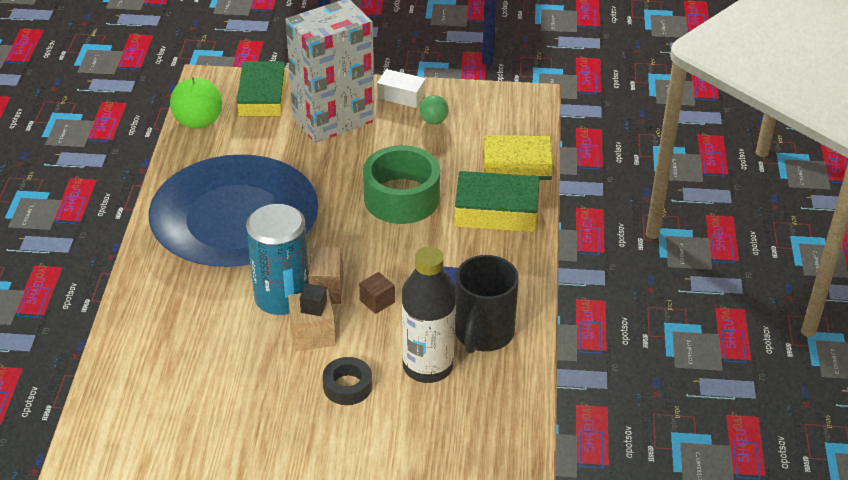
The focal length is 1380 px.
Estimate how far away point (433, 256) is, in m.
1.438
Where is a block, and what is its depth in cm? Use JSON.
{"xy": [313, 299], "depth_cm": 152.8}
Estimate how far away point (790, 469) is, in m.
2.394
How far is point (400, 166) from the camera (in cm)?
177.1
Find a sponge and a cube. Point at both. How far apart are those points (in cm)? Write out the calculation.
Sponge: at (261, 89), depth ≈ 187.9 cm
Cube: at (377, 292), depth ≈ 159.3 cm
Offset in the image plane ≈ 31.4 cm
Depth offset = 187.9 − 159.3 = 28.6 cm
Total distance = √(offset in the image plane² + depth offset²) = √(31.4² + 28.6²) = 42.5 cm
